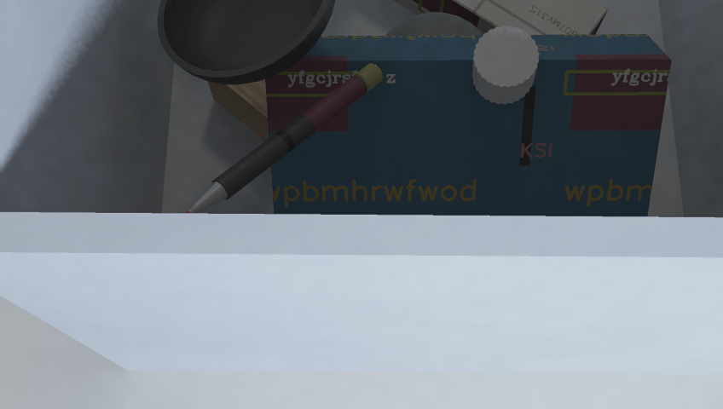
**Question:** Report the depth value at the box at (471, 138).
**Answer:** approx. 39.6 cm

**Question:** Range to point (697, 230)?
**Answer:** approx. 23.9 cm

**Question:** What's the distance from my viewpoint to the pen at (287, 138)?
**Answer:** approx. 34.8 cm

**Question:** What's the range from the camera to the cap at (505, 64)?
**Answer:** approx. 35.4 cm

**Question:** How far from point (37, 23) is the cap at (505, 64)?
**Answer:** approx. 17.6 cm

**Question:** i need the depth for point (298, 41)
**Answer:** approx. 34.7 cm

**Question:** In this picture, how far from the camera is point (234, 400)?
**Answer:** approx. 43.9 cm

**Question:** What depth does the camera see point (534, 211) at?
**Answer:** approx. 41.2 cm

